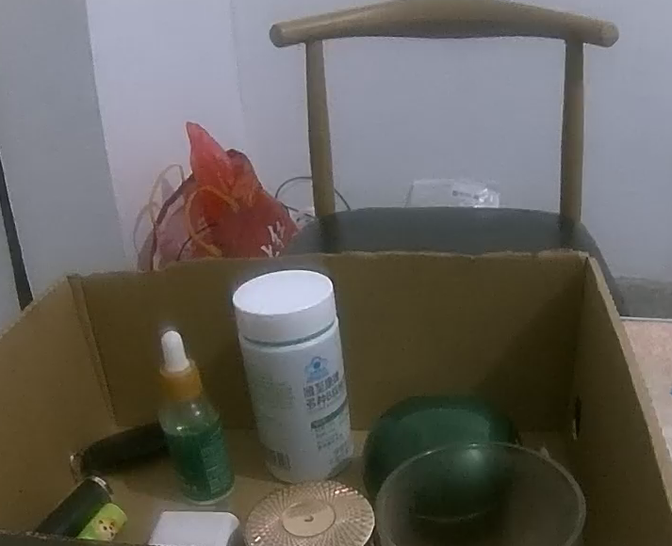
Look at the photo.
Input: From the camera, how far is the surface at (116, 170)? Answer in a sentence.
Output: The distance between the lens and the surface at (116, 170) is 127.4 centimetres.
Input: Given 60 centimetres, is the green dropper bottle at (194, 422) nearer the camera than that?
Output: Yes.
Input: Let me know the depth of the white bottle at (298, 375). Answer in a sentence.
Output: In this image, the depth of the white bottle at (298, 375) is roughly 34.4 centimetres.
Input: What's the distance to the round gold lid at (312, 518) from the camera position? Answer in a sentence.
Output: Along the camera's viewing axis, the round gold lid at (312, 518) is 28.5 centimetres out.
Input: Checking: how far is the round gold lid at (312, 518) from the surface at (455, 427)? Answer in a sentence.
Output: A straight line from the round gold lid at (312, 518) to the surface at (455, 427) would be 8.1 centimetres long.
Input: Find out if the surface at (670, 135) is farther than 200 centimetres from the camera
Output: No.
